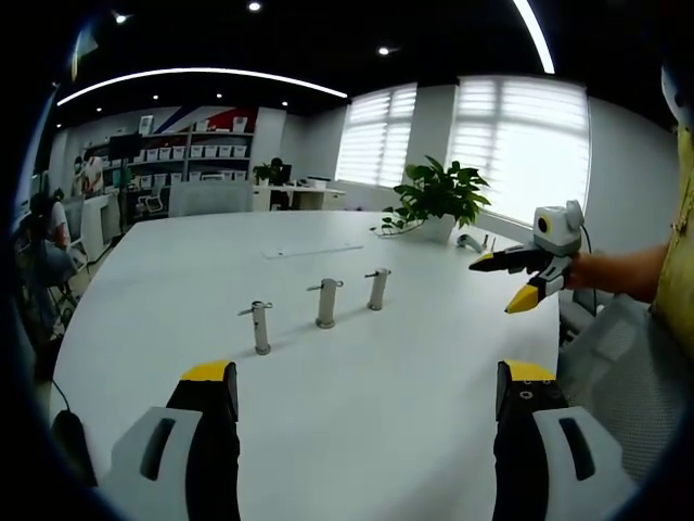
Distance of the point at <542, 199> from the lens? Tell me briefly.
Looks like 1.71 m.
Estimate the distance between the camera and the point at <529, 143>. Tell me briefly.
Its depth is about 1.68 m.
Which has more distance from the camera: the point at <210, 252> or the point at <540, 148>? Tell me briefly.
The point at <540, 148> is the more distant one.
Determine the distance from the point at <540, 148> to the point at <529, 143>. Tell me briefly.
0.13 m or so.
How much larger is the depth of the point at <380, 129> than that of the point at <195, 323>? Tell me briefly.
3.03 m behind.
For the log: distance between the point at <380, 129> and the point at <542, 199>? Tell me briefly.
Around 2.67 m, point to point.
